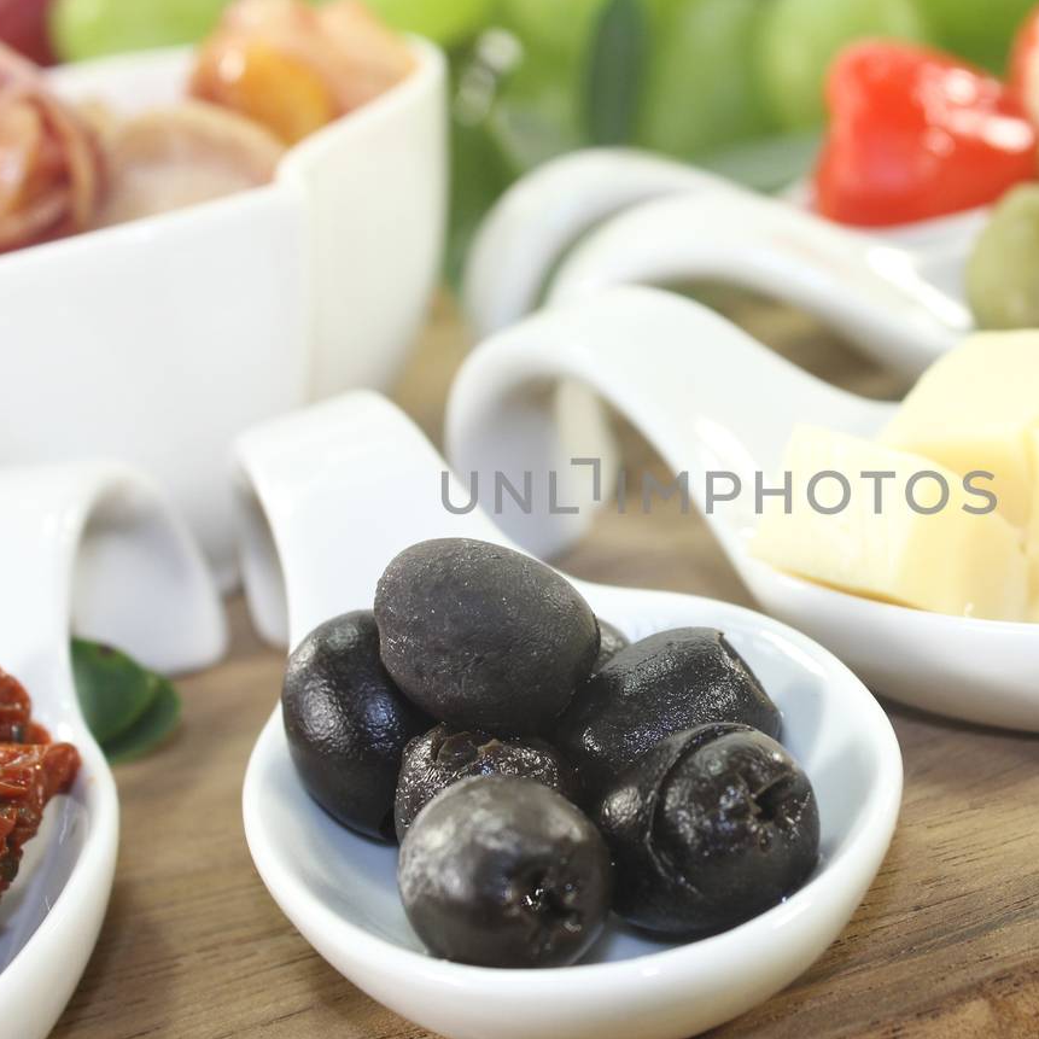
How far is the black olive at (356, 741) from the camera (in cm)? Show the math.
Opposite edges: (292, 651), (394, 842)
True span: about 1.9 cm
Span in pixels = sqrt((394 - 292)^2 + (842 - 651)^2) = 217 px
Focal length: about 3020 px
Distance = focal length * true span / span in pixels = 3020 * 1.9 / 217 = 26.4 cm
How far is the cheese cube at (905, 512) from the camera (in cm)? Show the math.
Opposite edges: (759, 489), (1027, 559)
True span: about 2.6 cm
Span in pixels = sqrt((1027 - 759)^2 + (559 - 489)^2) = 277 px
Distance = focal length * true span / span in pixels = 3020 * 2.6 / 277 = 28.3 cm
